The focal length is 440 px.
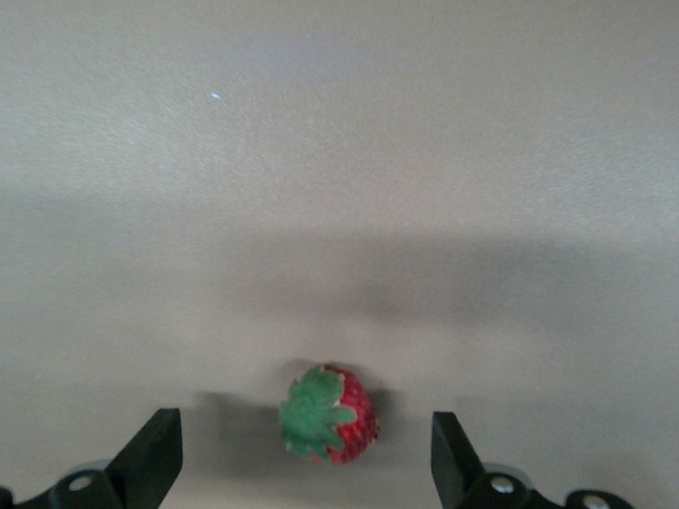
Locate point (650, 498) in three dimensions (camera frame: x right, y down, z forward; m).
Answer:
(0.122, 0.095, 0.170)

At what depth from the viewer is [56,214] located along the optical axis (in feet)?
0.504

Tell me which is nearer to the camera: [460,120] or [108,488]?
[108,488]

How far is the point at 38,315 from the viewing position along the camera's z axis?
0.158 metres

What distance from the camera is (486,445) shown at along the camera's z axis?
0.546 feet

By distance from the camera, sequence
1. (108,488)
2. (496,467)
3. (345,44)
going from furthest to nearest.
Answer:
(496,467), (345,44), (108,488)

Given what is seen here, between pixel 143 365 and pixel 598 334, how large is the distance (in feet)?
0.549

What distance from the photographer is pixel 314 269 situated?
157 millimetres

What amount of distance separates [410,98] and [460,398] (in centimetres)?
10.9

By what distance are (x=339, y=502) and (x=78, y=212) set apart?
144mm

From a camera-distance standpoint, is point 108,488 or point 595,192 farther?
point 595,192

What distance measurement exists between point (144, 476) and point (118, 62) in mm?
129

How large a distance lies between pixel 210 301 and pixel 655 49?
0.572 ft

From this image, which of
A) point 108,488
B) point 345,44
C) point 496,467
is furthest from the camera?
point 496,467

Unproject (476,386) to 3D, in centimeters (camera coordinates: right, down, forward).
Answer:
(5.1, 4.9, 16.3)

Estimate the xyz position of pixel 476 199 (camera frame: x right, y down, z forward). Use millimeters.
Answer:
(48, -19, 154)

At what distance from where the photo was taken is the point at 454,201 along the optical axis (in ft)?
0.505

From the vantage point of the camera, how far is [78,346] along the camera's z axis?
0.524 feet

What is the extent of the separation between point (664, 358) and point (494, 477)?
0.101 metres

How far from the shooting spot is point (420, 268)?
0.515 ft

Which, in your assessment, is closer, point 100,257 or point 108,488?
point 108,488

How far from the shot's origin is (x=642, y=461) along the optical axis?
16.8cm

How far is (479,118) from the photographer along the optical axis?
5.89 inches
